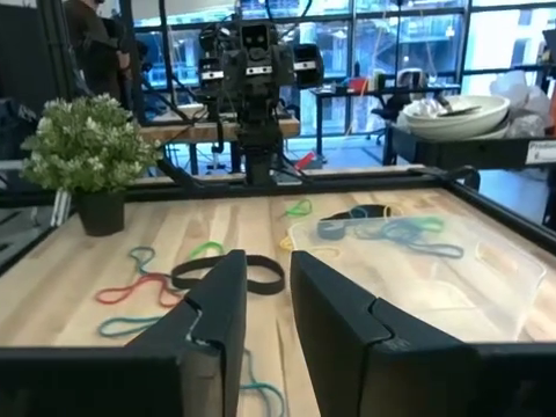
1. Which of the two, the spot at <524, 275> or the spot at <139, 309>, is further from the camera?
In terms of distance to the camera, between the spot at <524, 275> and the spot at <139, 309> the larger belongs to the spot at <524, 275>.
2. Which of the two, the spot at <382, 268> or the spot at <361, 389>, is further from the camera?
In terms of distance to the camera, between the spot at <382, 268> and the spot at <361, 389> the larger belongs to the spot at <382, 268>.
3. Which of the two, the spot at <370, 27> or the spot at <77, 170>, is further from the camera?
In terms of distance to the camera, between the spot at <370, 27> and the spot at <77, 170> the larger belongs to the spot at <370, 27>.
